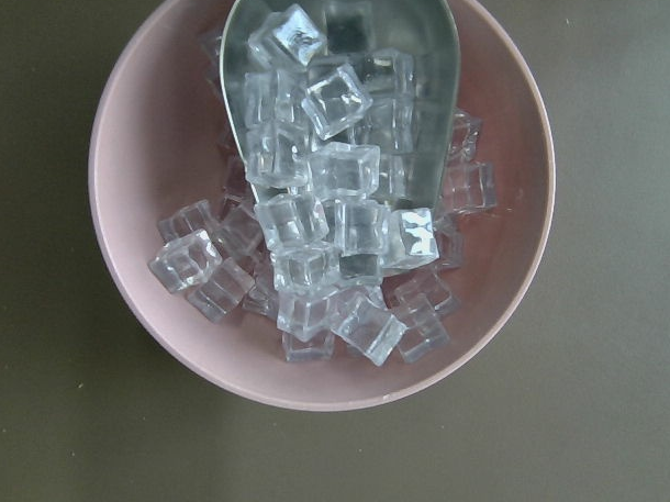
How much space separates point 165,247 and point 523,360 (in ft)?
0.751

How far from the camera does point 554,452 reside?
1.078 feet

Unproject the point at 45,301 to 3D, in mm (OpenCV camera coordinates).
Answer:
(-175, 31, 305)

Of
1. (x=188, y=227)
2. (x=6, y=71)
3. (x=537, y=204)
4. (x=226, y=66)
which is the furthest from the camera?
(x=6, y=71)

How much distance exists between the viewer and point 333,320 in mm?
235

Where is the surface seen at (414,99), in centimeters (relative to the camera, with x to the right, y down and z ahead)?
(3.5, -6.7, 22.4)

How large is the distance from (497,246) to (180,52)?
0.178 meters

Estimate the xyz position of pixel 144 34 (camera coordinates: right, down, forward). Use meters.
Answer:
(-0.078, -0.089, 0.208)

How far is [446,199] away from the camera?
0.268 m

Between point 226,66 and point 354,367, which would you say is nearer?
point 226,66

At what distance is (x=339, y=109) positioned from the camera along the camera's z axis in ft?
0.711

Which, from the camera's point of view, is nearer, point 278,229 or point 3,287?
point 278,229

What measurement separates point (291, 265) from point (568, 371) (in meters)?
0.208

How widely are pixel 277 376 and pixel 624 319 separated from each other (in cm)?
23.2

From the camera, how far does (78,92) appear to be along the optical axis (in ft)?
0.989

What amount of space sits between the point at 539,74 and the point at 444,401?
214 millimetres

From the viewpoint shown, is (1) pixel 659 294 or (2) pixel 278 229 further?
(1) pixel 659 294

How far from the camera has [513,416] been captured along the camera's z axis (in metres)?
0.326

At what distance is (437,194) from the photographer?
230 mm

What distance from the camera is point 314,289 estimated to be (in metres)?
0.236

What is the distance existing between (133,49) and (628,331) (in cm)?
32.6

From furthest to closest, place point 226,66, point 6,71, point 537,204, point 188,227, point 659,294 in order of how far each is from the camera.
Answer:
point 659,294 > point 6,71 > point 188,227 > point 537,204 > point 226,66

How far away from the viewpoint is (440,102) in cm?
21.7
